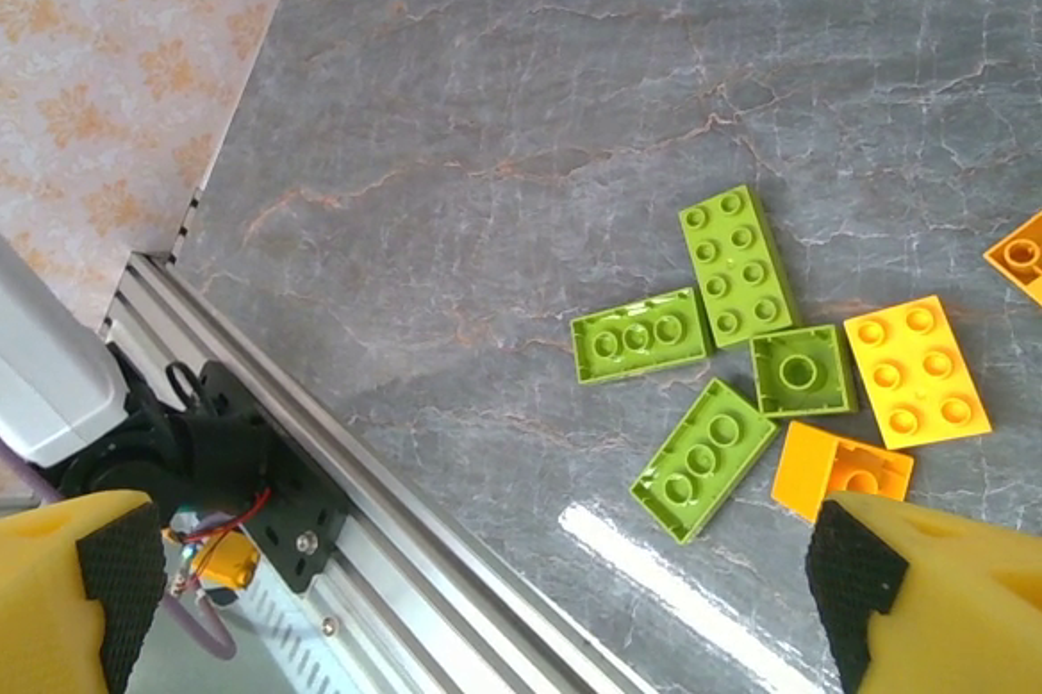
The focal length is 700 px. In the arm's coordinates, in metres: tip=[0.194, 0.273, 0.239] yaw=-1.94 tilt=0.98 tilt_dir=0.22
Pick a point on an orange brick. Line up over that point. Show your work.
Orange brick: at (841, 471)
Going straight down, the gripper lands at: (871, 495)
Error right in the image ≈ -0.003 m
Error up in the image ≈ 0.008 m
Image right, in the arm's axes = (cos(yaw), sin(yaw)) = (cos(-1.94), sin(-1.94)) = (-0.361, -0.933)
Image up, in the arm's axes = (-sin(yaw), cos(yaw)) = (0.933, -0.361)
Move = error right · image right + error up · image up = -0.003 · (-0.361, -0.933) + 0.008 · (0.933, -0.361) = (0.009, 0.000) m
Goal = tip + move = (0.194, 0.273) + (0.009, 0.000) = (0.203, 0.273) m
Distance to move = √(0.009² + 0.000²) = 0.009 m
Lined up before the move (within 0.02 m)? 0.009 < 0.02, so yes
